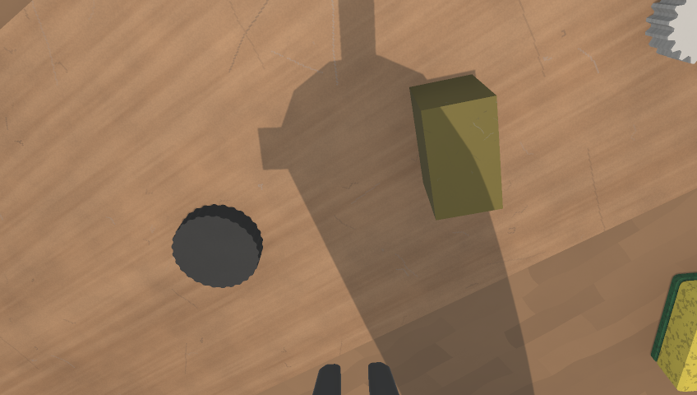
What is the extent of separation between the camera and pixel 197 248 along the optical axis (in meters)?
0.253

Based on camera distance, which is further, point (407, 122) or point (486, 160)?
point (407, 122)

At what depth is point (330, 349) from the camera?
0.307m

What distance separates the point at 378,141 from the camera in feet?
0.776

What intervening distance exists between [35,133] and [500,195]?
0.792ft

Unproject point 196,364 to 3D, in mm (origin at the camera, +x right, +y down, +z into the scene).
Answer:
(-108, 119, 314)

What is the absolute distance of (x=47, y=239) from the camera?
266 millimetres

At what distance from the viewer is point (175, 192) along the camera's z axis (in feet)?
0.824

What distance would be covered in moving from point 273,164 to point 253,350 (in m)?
0.143

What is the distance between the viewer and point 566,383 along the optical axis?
0.323m

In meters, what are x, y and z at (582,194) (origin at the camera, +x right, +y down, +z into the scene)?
(0.133, -0.002, 0.251)

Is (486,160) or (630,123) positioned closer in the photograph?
(486,160)

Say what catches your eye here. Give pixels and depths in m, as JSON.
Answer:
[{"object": "block", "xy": [458, 146], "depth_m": 0.193}, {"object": "cap", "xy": [218, 246], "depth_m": 0.252}]

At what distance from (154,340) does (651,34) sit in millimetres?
340

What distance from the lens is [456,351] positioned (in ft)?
1.015

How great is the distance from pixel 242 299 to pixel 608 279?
0.768ft

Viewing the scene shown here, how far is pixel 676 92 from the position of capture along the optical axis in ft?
0.735

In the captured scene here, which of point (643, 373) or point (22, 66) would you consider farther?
point (643, 373)
